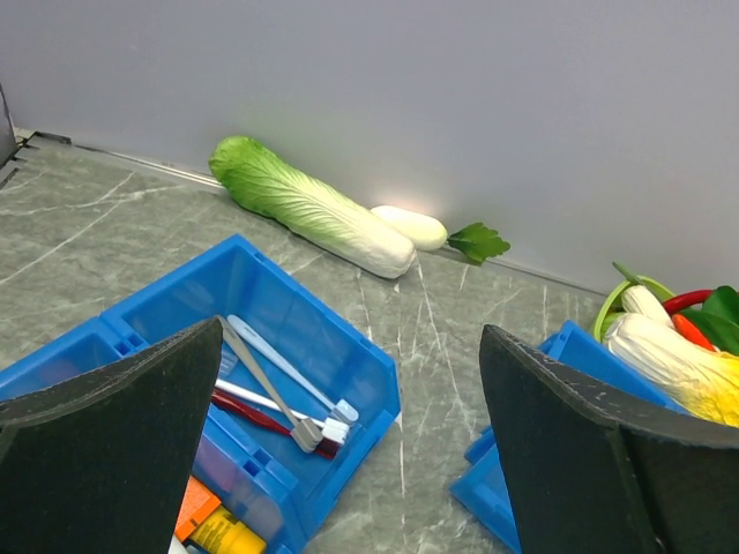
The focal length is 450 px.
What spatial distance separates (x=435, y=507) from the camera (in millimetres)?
465

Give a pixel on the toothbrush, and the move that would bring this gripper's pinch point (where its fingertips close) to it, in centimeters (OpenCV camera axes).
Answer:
(286, 367), offset (-8.3, 7.8, 34.5)

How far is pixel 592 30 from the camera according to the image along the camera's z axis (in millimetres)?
505

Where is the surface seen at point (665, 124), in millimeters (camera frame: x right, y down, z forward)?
(388, -203, 582)

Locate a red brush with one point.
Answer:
(259,412)

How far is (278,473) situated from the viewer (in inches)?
12.80

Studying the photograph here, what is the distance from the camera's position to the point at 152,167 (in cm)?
63.5

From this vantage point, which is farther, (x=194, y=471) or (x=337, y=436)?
(x=337, y=436)

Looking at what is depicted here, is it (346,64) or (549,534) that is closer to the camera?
(549,534)

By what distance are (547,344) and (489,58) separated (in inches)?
13.67

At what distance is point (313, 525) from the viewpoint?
0.359 meters

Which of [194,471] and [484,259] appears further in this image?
[484,259]

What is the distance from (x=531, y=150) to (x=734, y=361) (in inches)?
13.98

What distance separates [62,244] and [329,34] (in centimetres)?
39.0

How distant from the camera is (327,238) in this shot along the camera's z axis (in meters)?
0.609

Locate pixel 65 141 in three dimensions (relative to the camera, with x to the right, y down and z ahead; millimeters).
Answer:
(-425, -195, 627)

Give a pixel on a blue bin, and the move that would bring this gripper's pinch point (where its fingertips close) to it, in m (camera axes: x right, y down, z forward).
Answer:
[266,290], offset (-0.098, -0.007, 0.312)

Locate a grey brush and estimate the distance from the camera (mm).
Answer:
(270, 389), 466 mm

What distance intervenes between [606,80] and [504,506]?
50.2 cm

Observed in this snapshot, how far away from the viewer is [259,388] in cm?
47.4

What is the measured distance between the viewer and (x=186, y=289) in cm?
42.3
